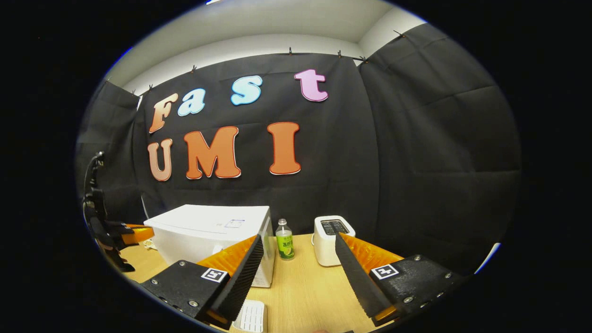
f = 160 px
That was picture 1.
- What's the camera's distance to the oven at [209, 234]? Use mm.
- 303 mm
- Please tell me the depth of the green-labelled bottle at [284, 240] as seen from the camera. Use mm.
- 476 mm
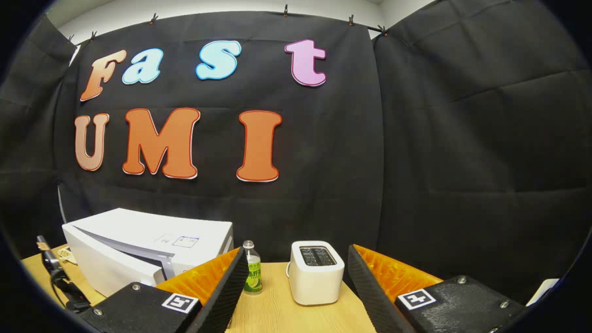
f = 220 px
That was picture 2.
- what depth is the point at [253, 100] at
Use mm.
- 771 mm
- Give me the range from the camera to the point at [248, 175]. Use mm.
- 771 mm
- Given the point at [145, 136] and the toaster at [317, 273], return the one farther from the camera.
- the point at [145, 136]
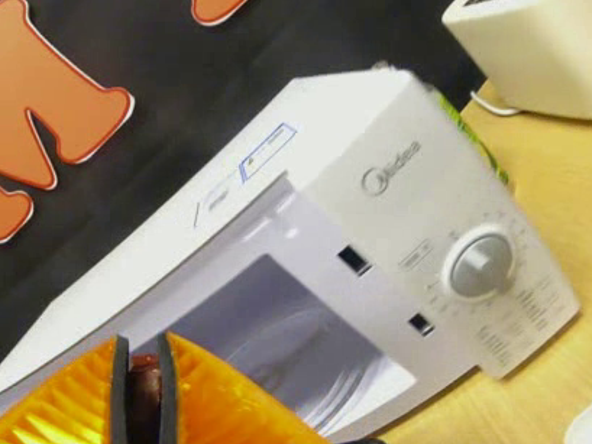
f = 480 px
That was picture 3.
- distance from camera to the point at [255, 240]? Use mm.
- 247 mm
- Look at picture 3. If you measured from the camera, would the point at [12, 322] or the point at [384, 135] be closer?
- the point at [384, 135]
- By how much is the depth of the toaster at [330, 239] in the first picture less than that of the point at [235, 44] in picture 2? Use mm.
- 348 mm
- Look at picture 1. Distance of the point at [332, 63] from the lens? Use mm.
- 821 mm
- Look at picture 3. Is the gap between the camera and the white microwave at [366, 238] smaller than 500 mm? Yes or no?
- yes
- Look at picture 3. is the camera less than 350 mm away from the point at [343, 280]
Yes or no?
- yes
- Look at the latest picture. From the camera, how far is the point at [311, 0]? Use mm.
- 621 mm
